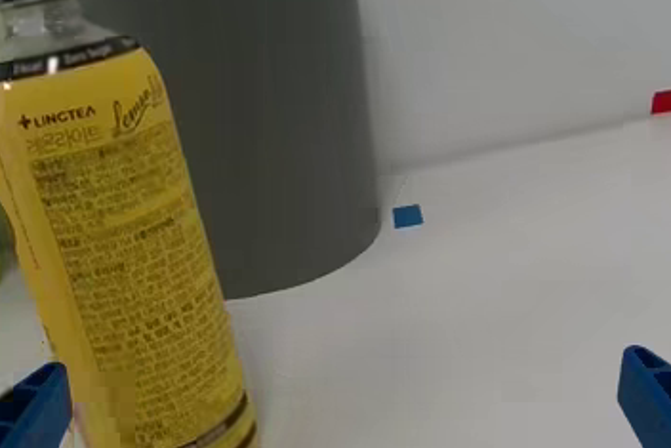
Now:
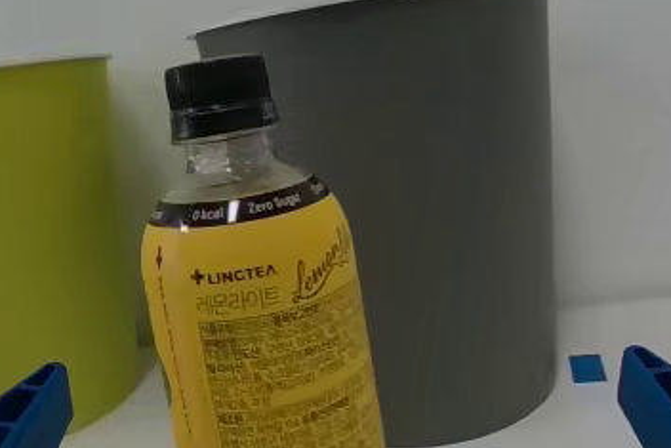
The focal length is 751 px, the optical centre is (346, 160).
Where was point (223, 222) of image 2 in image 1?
[43, 73]
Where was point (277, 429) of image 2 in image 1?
[112, 247]
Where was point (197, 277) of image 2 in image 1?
[24, 122]
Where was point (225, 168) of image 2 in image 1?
[41, 30]
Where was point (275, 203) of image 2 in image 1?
[88, 53]
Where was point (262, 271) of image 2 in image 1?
[82, 112]
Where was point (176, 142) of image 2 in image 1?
out of view
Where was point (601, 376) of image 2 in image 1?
[419, 220]
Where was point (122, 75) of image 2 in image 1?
out of view
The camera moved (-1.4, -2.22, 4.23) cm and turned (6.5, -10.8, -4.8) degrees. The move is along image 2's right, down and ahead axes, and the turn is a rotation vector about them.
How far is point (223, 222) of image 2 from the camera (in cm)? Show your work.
Same point in image 1: (43, 73)
Lens distortion: small
With the camera's turn undone = (43, 73) rotated by (-6.5, 10.8, 4.8) degrees = (204, 143)
Disparity in y = 143 − 222 = -79 px
Pixels from centre = 143 − 160 = -17 px
Depth = (focal length × move down − pixels from centre × move ahead) / disparity = (751 × (-2.22) − (-17) × 4.23) / (-79) = (-1667.22 − (-71.91)) / (-79) = -1595.31 / (-79) = 20.2 cm
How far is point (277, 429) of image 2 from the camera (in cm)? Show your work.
Same point in image 1: (112, 247)
Lens distortion: small
With the camera's turn undone = (112, 247) rotated by (-6.5, 10.8, 4.8) degrees = (248, 316)
Disparity in y = 316 − 429 = -113 px
Pixels from centre = 316 − 160 = 156 px
Depth = (focal length × move down − pixels from centre × move ahead) / disparity = (751 × (-2.22) − 156 × 4.23) / (-113) = (-1667.22 − 659.88) / (-113) = -2327.1 / (-113) = 20.6 cm
